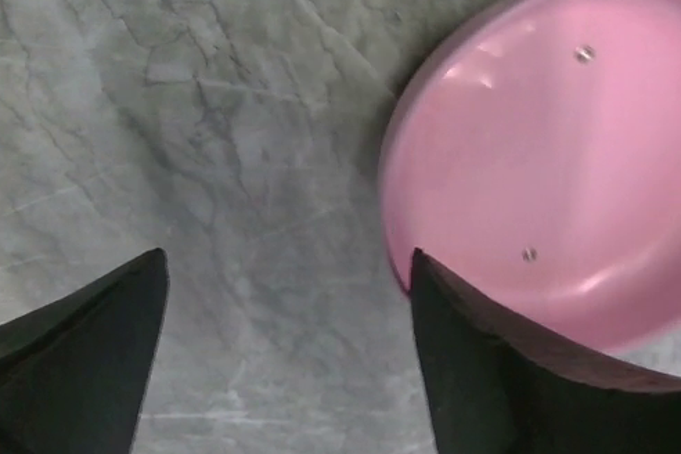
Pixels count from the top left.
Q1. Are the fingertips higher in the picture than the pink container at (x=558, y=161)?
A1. no

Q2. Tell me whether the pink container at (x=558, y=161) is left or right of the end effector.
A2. right

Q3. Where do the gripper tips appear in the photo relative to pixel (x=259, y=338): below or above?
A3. above

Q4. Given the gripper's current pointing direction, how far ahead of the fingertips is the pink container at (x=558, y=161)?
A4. 2.8 cm

